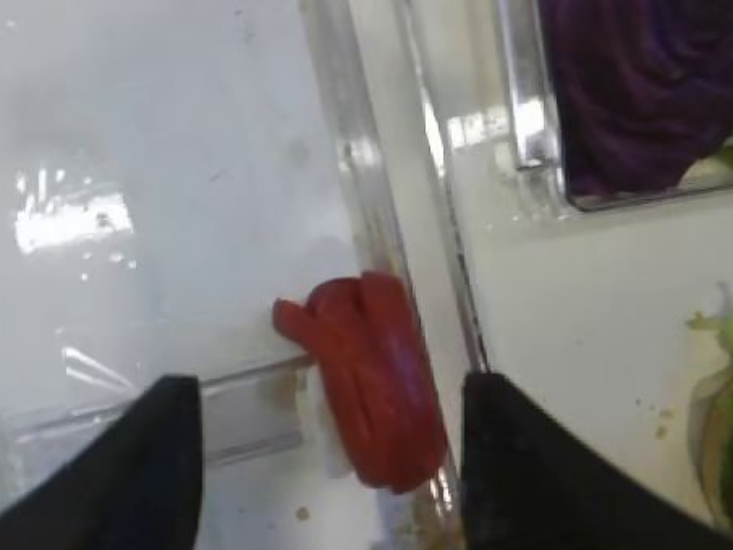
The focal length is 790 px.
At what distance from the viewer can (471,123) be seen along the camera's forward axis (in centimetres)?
32.3

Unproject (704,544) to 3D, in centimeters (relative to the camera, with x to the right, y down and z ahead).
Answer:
(3.0, 2.4, 7.5)

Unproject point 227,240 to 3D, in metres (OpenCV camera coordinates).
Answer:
(-0.057, -0.014, 0.319)

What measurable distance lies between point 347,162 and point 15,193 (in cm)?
13.4

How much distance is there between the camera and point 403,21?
319 mm

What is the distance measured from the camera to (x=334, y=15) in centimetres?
31.9

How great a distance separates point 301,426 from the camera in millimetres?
323

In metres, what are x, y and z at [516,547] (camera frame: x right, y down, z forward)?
(0.017, 0.032, 0.095)

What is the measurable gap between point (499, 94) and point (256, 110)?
0.10 m

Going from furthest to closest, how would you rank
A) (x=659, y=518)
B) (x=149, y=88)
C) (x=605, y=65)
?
(x=149, y=88)
(x=605, y=65)
(x=659, y=518)

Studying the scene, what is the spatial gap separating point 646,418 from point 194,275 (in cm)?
19.1

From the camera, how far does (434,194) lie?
1.057ft

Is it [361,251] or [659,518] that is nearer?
[659,518]

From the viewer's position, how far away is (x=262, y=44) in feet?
1.04

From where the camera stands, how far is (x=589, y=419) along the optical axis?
32.8 centimetres

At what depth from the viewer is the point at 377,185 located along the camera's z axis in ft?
1.05

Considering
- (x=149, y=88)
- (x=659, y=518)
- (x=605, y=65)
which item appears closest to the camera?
(x=659, y=518)

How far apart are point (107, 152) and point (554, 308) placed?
7.53 inches

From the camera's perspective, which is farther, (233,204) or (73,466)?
(233,204)

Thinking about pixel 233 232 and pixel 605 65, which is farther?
pixel 233 232

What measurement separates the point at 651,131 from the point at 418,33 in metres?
0.10

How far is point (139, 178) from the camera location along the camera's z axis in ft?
1.04

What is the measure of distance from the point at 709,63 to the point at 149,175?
21.5 centimetres
